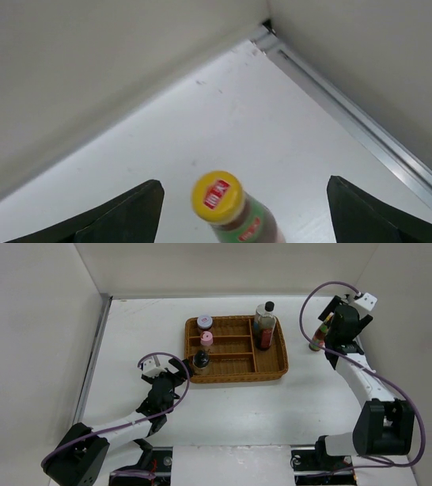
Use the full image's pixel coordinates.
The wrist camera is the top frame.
Input: Check the distance from my fingertips to the yellow-capped red sauce bottle near (247, 231). Give it in millimeters. Reply in plain English.
Output: That's about 84 mm.
